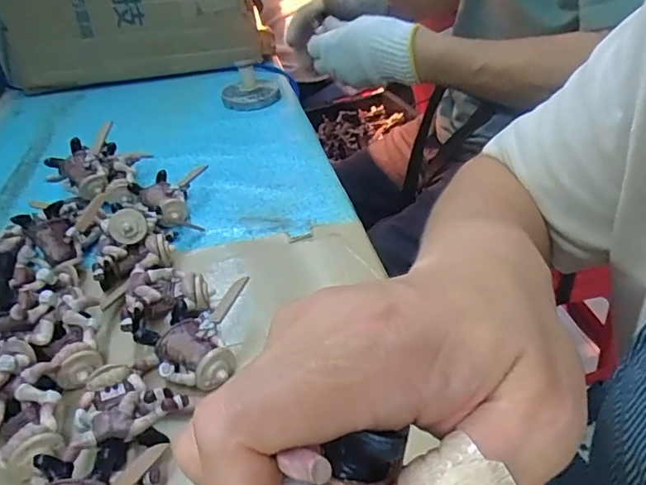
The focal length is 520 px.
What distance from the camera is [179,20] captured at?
30.92 inches

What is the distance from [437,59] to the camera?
605mm

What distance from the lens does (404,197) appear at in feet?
2.844

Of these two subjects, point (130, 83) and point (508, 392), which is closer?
point (508, 392)

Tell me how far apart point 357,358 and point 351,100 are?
1.292m

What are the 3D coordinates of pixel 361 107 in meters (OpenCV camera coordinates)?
(0.095, -0.338, 1.308)

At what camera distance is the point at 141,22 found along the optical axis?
0.766m

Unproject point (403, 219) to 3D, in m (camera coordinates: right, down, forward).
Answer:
(0.115, -0.032, 0.747)

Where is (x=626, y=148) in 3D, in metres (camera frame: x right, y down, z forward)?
(0.142, -0.044, 0.245)

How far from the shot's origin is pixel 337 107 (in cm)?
131.1

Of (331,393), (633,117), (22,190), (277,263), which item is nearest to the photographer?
(331,393)

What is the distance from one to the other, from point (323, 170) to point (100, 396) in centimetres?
32.3

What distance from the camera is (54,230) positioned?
0.410 meters

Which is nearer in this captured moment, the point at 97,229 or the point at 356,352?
the point at 356,352

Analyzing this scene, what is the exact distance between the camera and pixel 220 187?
52.7 centimetres

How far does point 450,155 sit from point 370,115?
22.06 inches

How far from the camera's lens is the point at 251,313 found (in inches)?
14.88

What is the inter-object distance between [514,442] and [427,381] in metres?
0.023

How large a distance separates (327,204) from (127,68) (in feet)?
1.611

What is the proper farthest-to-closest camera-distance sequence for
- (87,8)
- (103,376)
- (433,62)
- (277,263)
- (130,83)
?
1. (130,83)
2. (87,8)
3. (433,62)
4. (277,263)
5. (103,376)

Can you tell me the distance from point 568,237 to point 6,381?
12.95 inches

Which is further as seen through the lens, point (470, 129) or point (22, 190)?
point (470, 129)

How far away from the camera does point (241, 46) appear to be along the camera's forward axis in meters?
0.803
